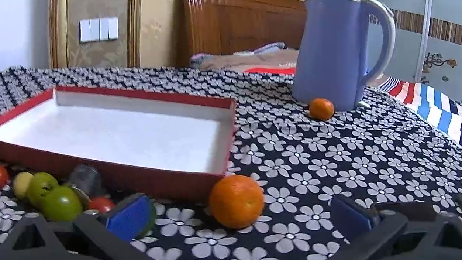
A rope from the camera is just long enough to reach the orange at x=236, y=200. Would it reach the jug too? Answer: no
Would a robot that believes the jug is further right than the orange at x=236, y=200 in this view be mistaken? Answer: no
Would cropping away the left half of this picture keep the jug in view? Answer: yes
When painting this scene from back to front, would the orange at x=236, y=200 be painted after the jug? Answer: yes
